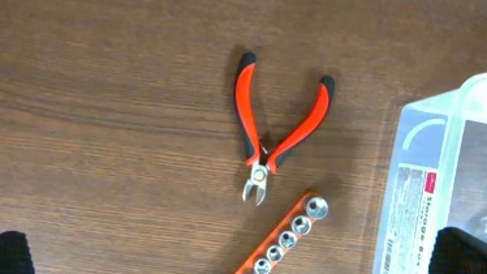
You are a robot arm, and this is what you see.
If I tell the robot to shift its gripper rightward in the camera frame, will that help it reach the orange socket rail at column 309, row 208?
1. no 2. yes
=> 2
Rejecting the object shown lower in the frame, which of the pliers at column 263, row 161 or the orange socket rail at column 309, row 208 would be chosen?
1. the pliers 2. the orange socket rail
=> 1
